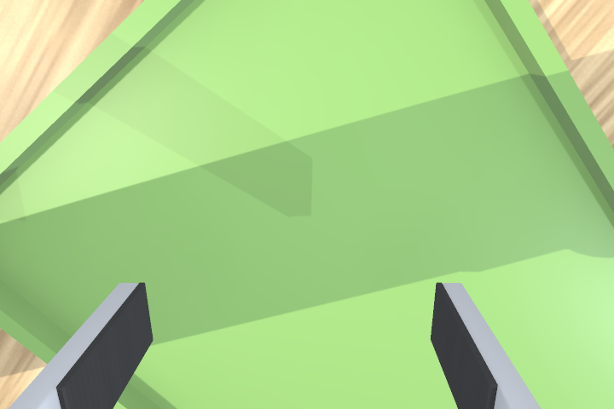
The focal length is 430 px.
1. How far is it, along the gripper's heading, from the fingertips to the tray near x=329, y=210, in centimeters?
~3.2 cm
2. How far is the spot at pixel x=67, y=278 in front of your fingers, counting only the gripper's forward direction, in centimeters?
~3.1 cm
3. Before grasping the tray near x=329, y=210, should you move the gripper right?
yep
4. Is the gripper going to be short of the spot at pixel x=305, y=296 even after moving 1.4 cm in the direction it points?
yep
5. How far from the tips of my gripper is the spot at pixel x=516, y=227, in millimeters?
~88 mm
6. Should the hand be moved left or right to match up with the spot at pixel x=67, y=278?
left
